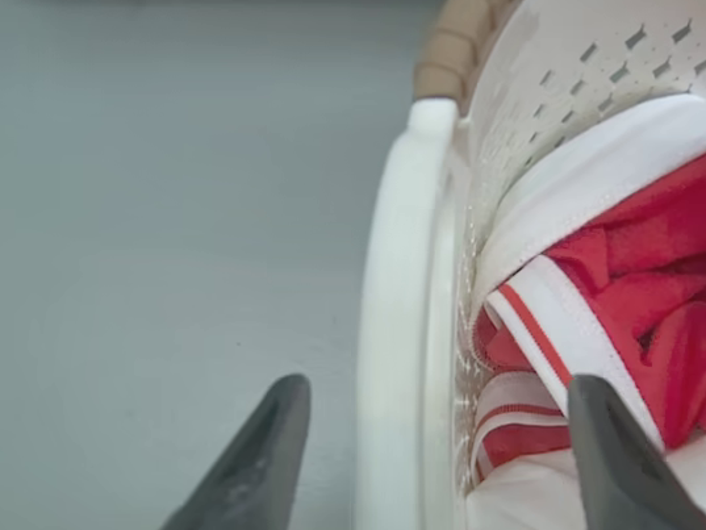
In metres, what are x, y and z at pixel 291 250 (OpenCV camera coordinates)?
(-0.024, -0.005, 0.269)

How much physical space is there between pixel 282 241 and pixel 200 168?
0.045 metres

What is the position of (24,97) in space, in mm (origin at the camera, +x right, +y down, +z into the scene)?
(-133, -66, 291)

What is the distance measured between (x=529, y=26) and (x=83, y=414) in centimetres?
21.2

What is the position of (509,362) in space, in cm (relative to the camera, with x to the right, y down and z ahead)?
(4.4, 2.7, 17.6)

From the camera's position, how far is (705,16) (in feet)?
0.505

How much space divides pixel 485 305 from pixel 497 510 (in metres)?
0.058

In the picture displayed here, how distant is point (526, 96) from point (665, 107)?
4.5 cm

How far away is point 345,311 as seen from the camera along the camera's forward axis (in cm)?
25.7

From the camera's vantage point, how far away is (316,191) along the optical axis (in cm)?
27.4

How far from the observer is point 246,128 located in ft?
0.931

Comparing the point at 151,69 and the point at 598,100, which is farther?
the point at 151,69

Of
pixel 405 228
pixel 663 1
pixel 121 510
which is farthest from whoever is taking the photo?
pixel 121 510

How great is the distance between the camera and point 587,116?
0.571ft

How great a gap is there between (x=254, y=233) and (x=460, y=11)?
6.45 inches

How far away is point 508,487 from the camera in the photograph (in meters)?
0.173

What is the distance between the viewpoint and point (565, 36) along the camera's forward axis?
0.486 feet

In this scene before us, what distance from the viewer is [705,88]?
0.566ft

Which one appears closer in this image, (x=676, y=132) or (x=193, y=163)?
(x=676, y=132)

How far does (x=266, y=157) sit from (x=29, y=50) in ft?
0.355

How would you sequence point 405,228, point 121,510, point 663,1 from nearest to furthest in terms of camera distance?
point 405,228, point 663,1, point 121,510

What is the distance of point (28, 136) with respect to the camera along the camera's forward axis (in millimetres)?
287

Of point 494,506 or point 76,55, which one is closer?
point 494,506
